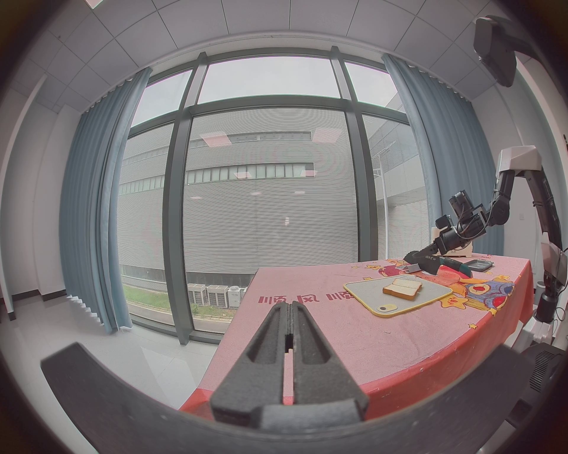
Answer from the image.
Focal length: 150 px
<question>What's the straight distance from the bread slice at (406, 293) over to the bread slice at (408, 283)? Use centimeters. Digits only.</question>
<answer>7.3</answer>
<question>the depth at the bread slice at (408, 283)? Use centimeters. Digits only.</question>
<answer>33.2</answer>
